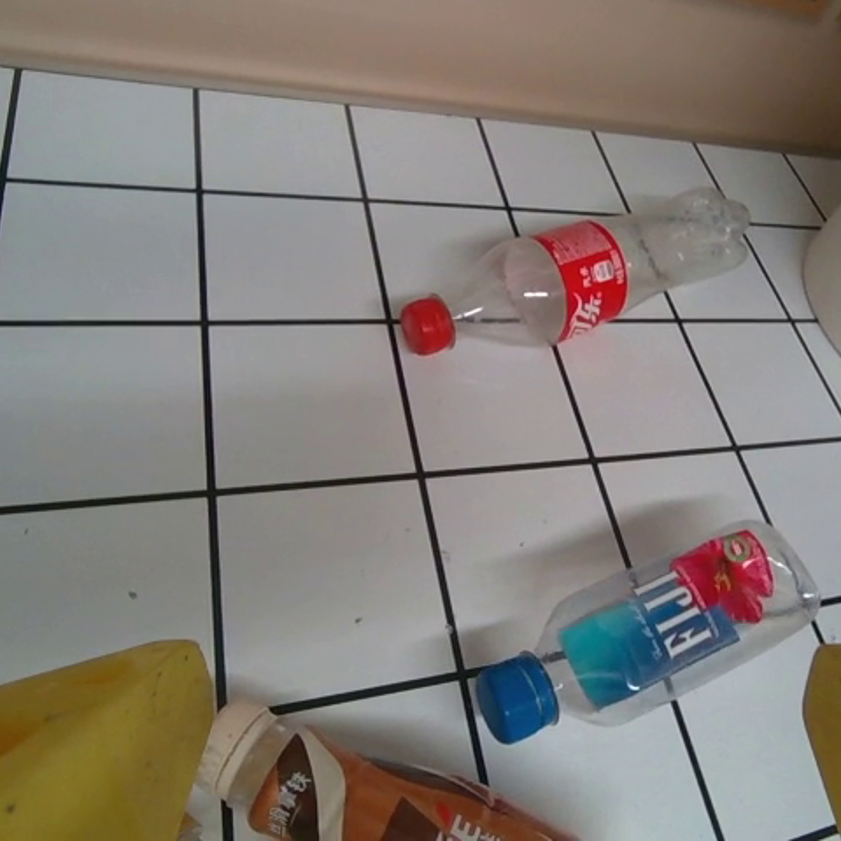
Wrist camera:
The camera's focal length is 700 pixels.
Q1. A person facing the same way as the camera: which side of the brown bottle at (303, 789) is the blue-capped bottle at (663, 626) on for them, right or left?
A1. right

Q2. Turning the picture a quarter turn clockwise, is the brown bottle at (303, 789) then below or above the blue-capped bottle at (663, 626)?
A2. above

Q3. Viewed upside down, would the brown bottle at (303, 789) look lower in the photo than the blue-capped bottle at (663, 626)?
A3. no

